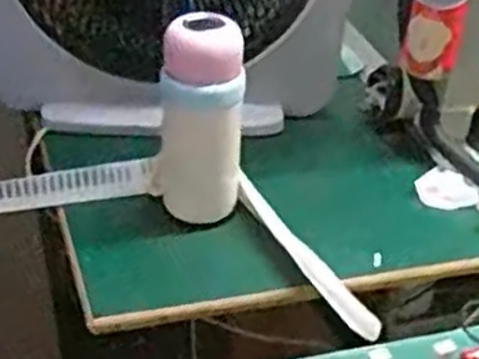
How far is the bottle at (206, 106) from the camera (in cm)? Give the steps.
Opposite edges: (206, 12), (196, 226)
True span ≈ 19.0 cm
Apparent span = √((206 - 196)² + (226 - 12)²) = 214 px
Focal length ≈ 860 px
Depth = focal length × true span / apparent span = 860 × 19.0 / 214 = 76.4 cm
